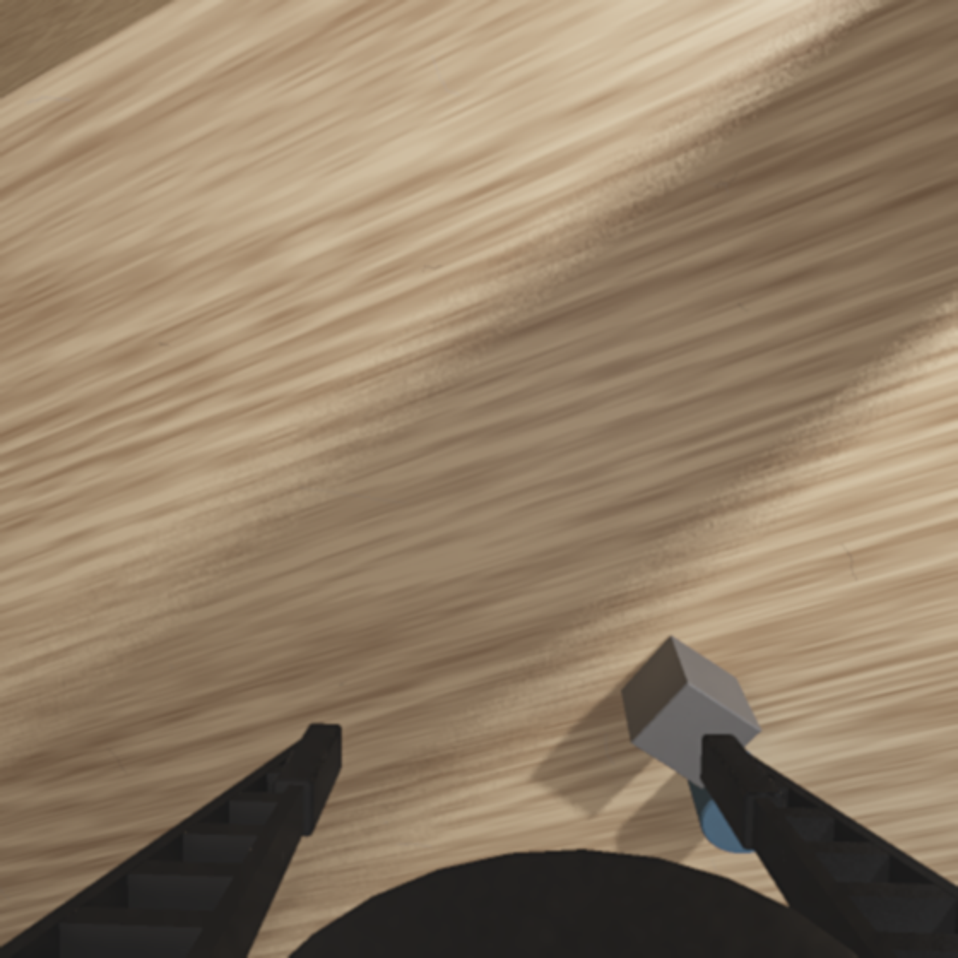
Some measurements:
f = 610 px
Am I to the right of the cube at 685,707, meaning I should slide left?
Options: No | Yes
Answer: No
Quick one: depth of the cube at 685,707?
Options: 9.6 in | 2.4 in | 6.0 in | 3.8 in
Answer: 9.6 in
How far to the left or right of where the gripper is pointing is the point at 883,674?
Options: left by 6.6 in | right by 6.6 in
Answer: right by 6.6 in
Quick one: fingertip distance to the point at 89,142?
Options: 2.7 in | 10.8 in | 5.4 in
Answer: 10.8 in
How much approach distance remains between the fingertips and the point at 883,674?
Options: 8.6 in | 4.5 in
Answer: 4.5 in
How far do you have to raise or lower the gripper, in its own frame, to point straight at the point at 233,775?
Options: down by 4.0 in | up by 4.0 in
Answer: down by 4.0 in
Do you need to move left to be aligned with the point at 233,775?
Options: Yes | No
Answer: Yes
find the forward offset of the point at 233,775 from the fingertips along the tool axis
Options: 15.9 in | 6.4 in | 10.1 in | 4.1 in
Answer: 6.4 in
